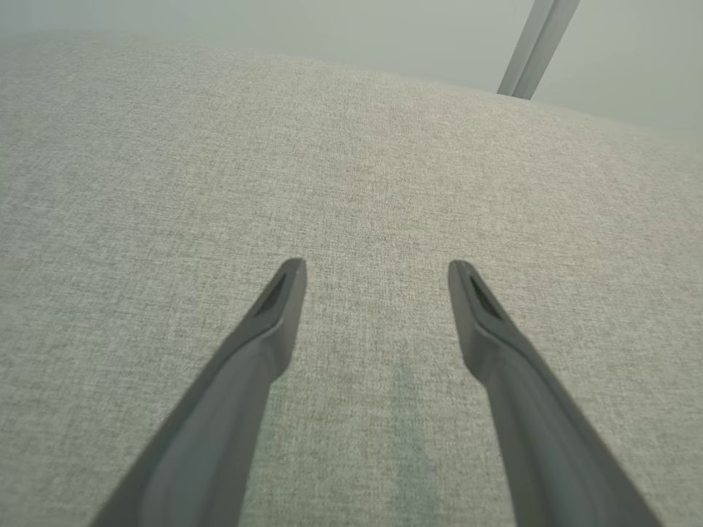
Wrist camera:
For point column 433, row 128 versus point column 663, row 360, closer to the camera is point column 663, row 360.
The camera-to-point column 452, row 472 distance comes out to 119 millimetres.
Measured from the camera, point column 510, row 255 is 181 millimetres away.
